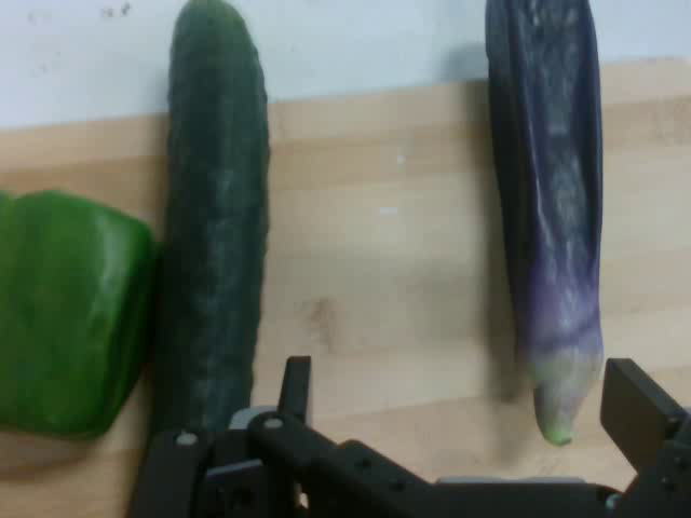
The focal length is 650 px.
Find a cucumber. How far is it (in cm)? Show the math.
Position in the image: (216, 217)
Endpoints: (165, 217), (268, 223)
Size in pixels = sqrt((268 - 165)^2 + (223 - 217)^2) = 103 px
True size ≈ 3.7 cm
Distance from the camera = focal length * true size / size in pixels = 650 * 3.7 / 103 = 23.3 cm
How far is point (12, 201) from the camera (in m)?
0.213
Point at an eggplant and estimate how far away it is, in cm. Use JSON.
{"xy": [551, 217], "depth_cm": 24.8}
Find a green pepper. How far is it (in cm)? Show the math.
Position in the image: (64, 314)
Endpoints: (78, 199), (78, 437)
Size in pixels = 437 - 199 = 238 px
True size ≈ 7.6 cm
Distance from the camera = focal length * true size / size in pixels = 650 * 7.6 / 238 = 20.8 cm
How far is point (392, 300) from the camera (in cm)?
26.5
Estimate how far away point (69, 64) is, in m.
0.301
